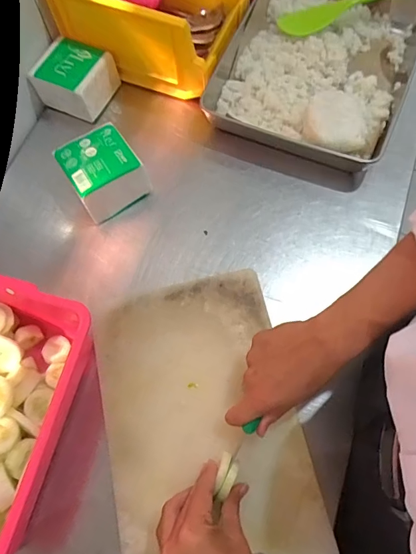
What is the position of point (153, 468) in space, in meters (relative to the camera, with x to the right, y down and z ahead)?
(-0.062, 0.220, 0.478)

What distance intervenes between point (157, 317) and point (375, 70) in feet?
1.783

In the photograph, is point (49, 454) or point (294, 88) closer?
point (49, 454)

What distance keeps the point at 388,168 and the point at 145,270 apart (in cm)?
39.5

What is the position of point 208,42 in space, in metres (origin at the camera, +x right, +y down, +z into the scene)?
(0.002, -0.389, 0.691)

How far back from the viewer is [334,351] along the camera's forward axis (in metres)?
0.408

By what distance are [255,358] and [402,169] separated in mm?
391

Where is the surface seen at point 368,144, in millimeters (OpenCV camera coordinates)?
(230, -190, 598)

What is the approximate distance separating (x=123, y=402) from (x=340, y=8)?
0.726 meters

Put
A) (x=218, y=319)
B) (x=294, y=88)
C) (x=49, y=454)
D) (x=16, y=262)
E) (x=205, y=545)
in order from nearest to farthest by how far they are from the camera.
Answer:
(x=205, y=545) < (x=49, y=454) < (x=218, y=319) < (x=16, y=262) < (x=294, y=88)

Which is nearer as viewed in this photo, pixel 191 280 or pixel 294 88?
pixel 191 280

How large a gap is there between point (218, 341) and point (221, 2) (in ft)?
1.939

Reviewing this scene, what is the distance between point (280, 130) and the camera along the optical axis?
0.643m

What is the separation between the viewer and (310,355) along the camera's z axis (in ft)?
1.361

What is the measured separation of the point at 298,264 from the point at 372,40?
45.2 cm

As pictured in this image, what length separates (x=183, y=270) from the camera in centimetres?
58.8

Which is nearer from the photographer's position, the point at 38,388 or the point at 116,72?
the point at 38,388

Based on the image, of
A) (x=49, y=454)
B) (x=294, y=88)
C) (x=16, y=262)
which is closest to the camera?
(x=49, y=454)

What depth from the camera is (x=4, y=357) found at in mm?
490

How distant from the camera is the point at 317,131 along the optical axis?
0.585 m

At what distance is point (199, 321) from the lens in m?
0.543

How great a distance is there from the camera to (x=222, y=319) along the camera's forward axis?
544 mm

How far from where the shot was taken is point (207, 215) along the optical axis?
620mm
